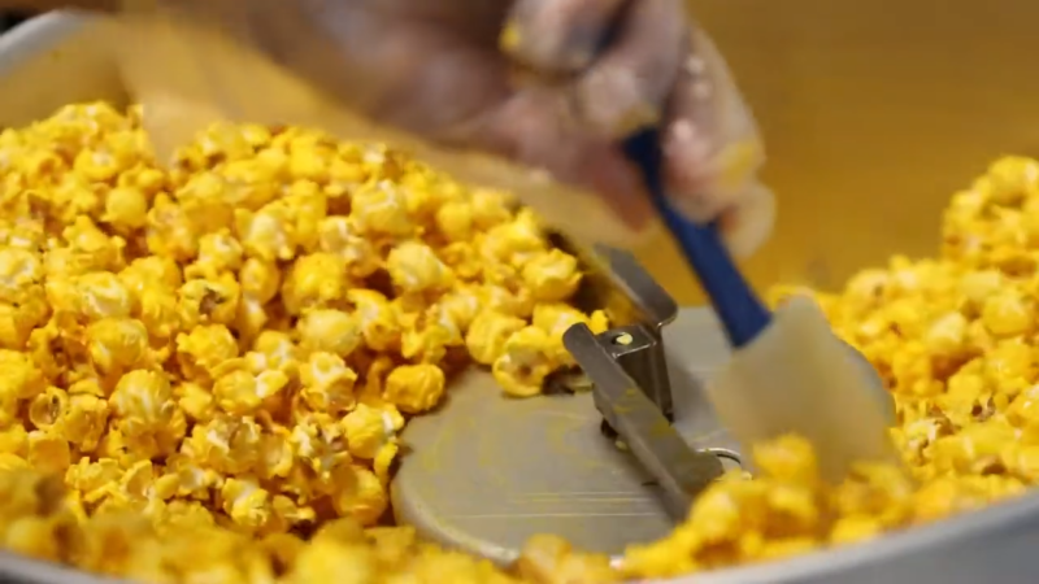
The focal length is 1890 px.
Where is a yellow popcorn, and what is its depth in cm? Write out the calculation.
Position in the image: (417, 269)
Edge pixels: (387, 257), (452, 282)
Apparent size = √((452 − 387)² + (282 − 257)²) = 70 px
Actual size ≈ 3.3 cm
Distance from the camera = focal length × actual size / apparent size = 1890 × 3.3 / 70 = 89.1 cm
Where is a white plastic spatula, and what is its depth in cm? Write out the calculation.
Position in the image: (778, 353)
Edge pixels: (625, 143), (861, 460)
Apparent size = √((861 − 625)² + (460 − 143)²) = 395 px
Actual size ≈ 14.6 cm
Distance from the camera = focal length × actual size / apparent size = 1890 × 14.6 / 395 = 69.9 cm
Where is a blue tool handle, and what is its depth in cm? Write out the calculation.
Position in the image: (701, 248)
Edge pixels: (631, 136), (756, 336)
Apparent size = √((756 − 631)² + (336 − 136)²) = 236 px
Actual size ≈ 8.9 cm
Distance from the camera = focal length × actual size / apparent size = 1890 × 8.9 / 236 = 71.3 cm
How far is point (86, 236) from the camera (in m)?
0.890
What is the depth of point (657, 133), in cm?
66.7
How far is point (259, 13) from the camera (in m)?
0.650
